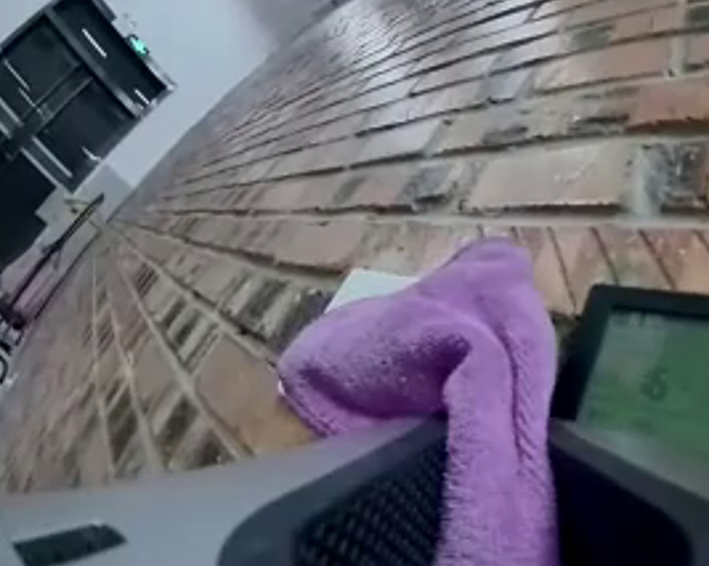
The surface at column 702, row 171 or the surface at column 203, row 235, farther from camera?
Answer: surface at column 203, row 235
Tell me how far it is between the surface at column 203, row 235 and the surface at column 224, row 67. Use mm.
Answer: 5253
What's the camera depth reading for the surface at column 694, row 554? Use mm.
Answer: 43
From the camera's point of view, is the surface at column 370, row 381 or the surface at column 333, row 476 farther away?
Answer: surface at column 370, row 381
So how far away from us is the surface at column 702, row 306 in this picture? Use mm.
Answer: 95
